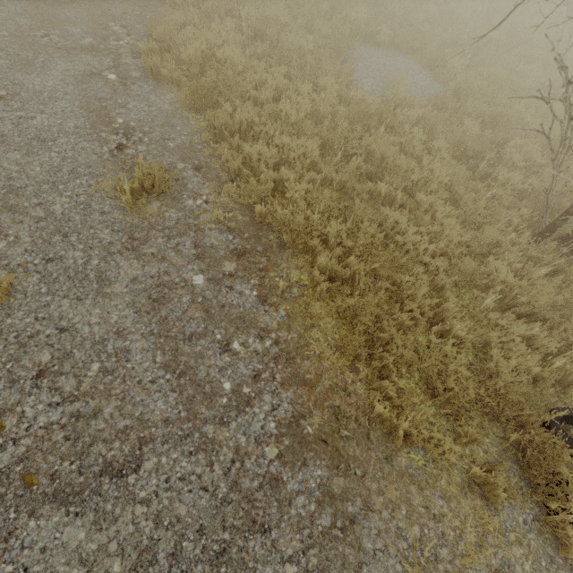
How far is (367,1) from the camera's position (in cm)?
958

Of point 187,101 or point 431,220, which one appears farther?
point 187,101

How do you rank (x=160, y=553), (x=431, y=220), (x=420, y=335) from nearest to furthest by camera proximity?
(x=160, y=553)
(x=420, y=335)
(x=431, y=220)

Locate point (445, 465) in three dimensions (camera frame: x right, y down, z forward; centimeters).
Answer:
(173, 194, 311)

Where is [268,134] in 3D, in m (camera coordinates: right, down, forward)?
(-0.33, -2.73, 5.15)

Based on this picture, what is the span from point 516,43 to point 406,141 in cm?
920

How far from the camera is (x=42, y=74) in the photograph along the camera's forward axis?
5.31m

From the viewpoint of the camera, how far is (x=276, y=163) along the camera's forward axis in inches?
202

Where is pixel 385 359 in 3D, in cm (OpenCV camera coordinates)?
(121, 89, 349)

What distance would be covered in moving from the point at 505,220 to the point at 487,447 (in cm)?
378

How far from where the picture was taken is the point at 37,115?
15.7 feet

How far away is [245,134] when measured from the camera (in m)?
5.43

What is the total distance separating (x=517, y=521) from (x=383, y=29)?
11.7m

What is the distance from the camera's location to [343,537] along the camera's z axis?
8.64ft

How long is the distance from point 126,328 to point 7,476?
157 centimetres

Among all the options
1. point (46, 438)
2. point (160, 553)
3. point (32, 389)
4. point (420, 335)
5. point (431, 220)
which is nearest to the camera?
point (160, 553)

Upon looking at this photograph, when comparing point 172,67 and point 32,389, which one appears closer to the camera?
point 32,389

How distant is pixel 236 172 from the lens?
4.84 m

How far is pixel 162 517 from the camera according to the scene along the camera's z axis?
2576 millimetres

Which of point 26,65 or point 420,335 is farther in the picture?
point 26,65

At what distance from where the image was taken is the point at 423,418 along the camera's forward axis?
338 cm

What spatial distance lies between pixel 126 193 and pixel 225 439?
3425 mm

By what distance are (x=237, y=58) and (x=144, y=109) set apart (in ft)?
7.26
